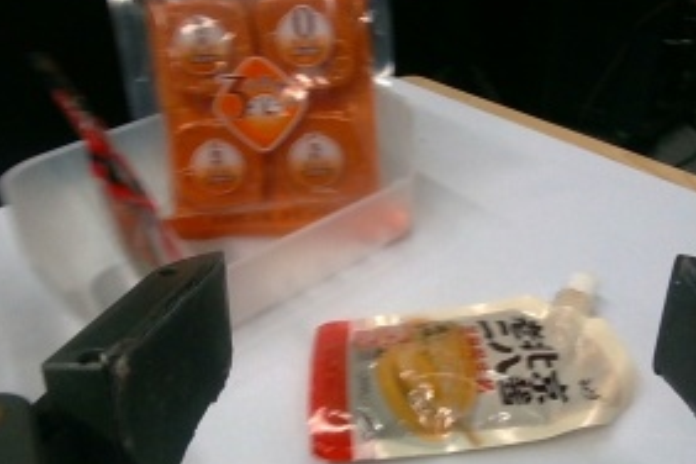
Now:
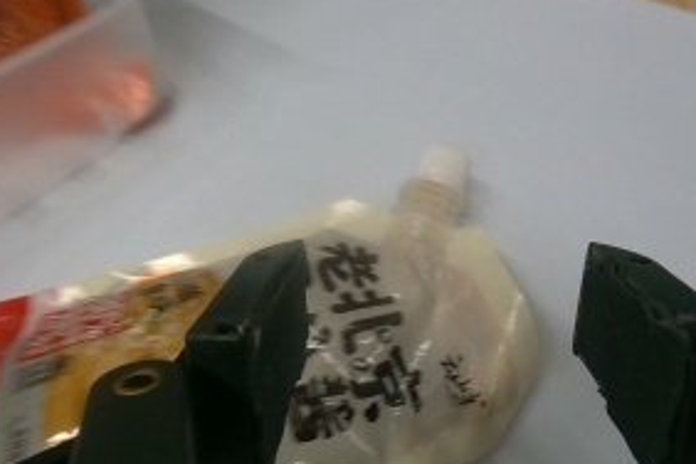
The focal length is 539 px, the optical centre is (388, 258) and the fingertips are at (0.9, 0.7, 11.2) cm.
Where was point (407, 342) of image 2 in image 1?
[559, 369]
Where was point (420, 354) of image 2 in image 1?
[567, 376]
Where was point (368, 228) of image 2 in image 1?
[537, 311]
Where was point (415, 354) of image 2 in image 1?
[564, 375]
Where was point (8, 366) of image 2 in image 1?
[351, 350]
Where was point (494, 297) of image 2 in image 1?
[610, 354]
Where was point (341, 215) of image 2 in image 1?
[522, 303]
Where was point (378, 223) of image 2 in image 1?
[543, 309]
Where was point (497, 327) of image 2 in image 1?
[611, 368]
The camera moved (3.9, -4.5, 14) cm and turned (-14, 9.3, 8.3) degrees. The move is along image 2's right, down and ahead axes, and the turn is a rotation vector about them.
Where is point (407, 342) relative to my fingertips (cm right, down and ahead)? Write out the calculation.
In image 1: (559, 369)
Lens distortion: small
Corrected for the turn = (559, 369) rotated by (14, -9.3, -8.3) degrees = (469, 216)
Parallax in y = 216 − 342 = -126 px
Pixels from centre = 216 − 258 = -42 px
Depth = (focal length × move down − pixels from centre × move ahead) / parallax = (539 × (-4.5) − (-42) × 14) / (-126) = (-2425.5 − (-588)) / (-126) = -1837.5 / (-126) = 14.6 cm
Right of the camera = (x − centre x) × depth / focal length = (407 − 388) × 14.6 / 539 = 0.5 cm
Down from the camera = (y − centre y) × depth / focal length = (342 − 258) × 14.6 / 539 = 2.3 cm
Offset = (right, down, depth) − fingertips = (0.5, 2.3, 14.6) − (0.9, 0.7, 11.2) = (-0.4, 1.6, 3.4) cm
Between the fingers? no
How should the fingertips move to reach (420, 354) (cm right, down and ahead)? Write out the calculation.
In image 1: (567, 376)
Lens distortion: small
Corrected for the turn = (567, 376) rotated by (14, -9.3, -8.3) degrees = (477, 221)
Parallax in y = 221 − 354 = -133 px
Pixels from centre = 221 − 258 = -37 px
Depth = (focal length × move down − pixels from centre × move ahead) / parallax = (539 × (-4.5) − (-37) × 14) / (-133) = (-2425.5 − (-518)) / (-133) = -1907.5 / (-133) = 14.3 cm
Right of the camera = (x − centre x) × depth / focal length = (420 − 388) × 14.3 / 539 = 0.8 cm
Down from the camera = (y − centre y) × depth / focal length = (354 − 258) × 14.3 / 539 = 2.5 cm
Offset = (right, down, depth) − fingertips = (0.8, 2.5, 14.3) − (0.9, 0.7, 11.2) = (-0.1, 1.8, 3.1) cm
Between the fingers? no
